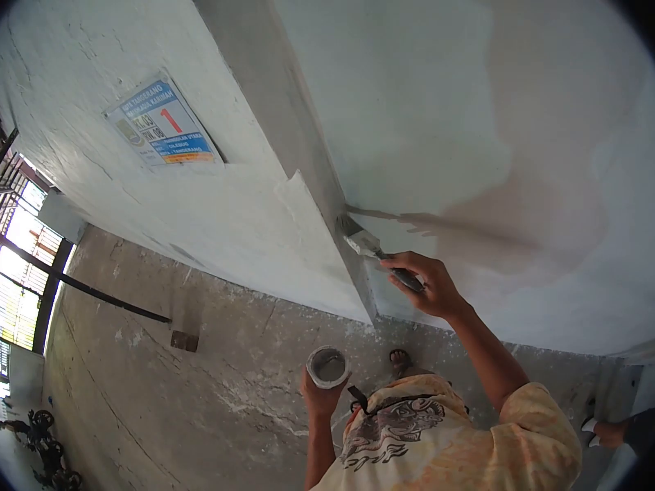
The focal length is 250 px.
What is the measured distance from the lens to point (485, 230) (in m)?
0.44

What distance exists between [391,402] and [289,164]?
1.757 ft

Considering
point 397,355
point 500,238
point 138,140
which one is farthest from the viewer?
point 397,355

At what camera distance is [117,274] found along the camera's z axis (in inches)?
98.99

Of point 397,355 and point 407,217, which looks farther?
point 397,355

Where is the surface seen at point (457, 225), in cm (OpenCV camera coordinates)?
(25.9, -4.0, 45.4)

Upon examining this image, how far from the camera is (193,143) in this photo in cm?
30.2

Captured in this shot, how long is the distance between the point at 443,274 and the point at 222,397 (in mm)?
1913

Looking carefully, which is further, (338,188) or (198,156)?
(338,188)

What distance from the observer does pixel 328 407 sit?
485 millimetres

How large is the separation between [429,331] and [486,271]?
1033mm

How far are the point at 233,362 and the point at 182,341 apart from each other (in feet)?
1.47

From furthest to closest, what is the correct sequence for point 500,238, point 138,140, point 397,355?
point 397,355, point 500,238, point 138,140

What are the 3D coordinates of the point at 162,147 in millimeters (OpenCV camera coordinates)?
(-272, -165, 331)

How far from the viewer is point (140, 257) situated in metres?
2.46

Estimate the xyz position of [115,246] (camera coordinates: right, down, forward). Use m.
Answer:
(-3.134, 0.006, 2.762)

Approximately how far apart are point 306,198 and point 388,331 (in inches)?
52.50

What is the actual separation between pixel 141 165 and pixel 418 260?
0.58 m

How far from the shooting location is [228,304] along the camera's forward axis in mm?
1905

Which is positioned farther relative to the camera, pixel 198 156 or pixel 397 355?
pixel 397 355

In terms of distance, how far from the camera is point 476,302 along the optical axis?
2.146ft

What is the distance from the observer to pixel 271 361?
1.63m

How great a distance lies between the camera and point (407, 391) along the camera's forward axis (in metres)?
0.50
